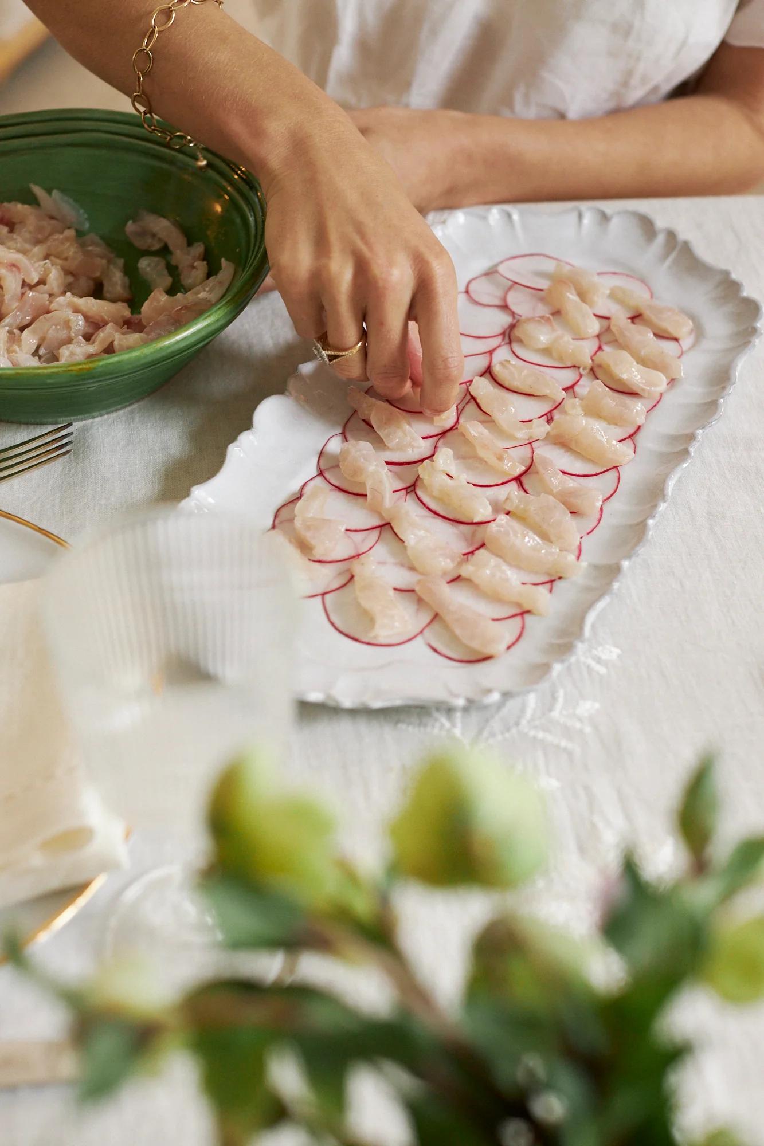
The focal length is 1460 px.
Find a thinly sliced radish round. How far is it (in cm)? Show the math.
Position in the image: (363, 622)
Endpoints: (324, 611), (429, 622)
Size in the image = √((429 - 324)² + (622 - 611)²) = 106 px
Real size ≈ 5.4 cm
Depth = focal length · real size / size in the image = 1460 · 5.4 / 106 = 74.4 cm
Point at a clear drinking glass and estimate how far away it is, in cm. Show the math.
Position in the image: (171, 672)
Endpoints: (157, 920), (178, 511)
Size in the image = √((178 - 157)² + (920 - 511)²) = 410 px
Real size ≈ 16.1 cm
Depth = focal length · real size / size in the image = 1460 · 16.1 / 410 = 57.3 cm
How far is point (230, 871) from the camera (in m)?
0.439
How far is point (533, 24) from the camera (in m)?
1.055
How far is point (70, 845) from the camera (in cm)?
61.5
